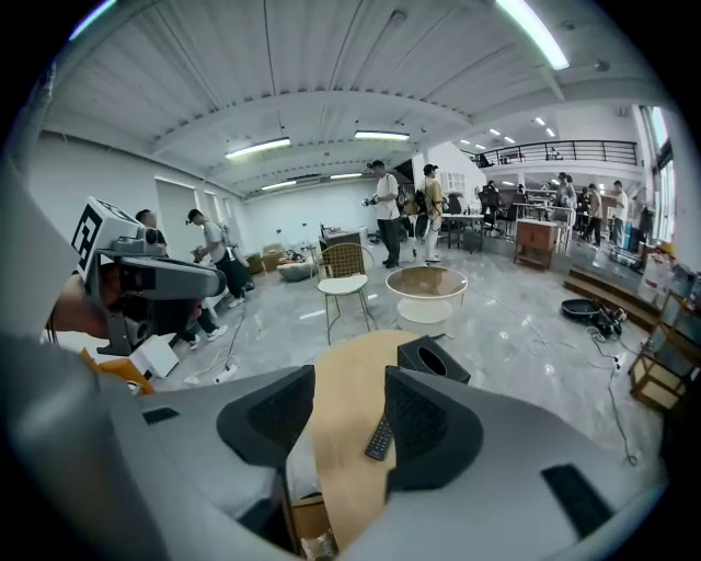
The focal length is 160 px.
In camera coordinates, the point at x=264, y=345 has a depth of 1.44m.
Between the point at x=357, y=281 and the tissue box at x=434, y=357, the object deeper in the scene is the point at x=357, y=281.
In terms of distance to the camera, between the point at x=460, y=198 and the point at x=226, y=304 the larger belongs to the point at x=460, y=198.
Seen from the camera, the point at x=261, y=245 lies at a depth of 5.18m.
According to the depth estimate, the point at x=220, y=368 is 1.16m from the camera.
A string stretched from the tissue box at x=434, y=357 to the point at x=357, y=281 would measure 0.95m.
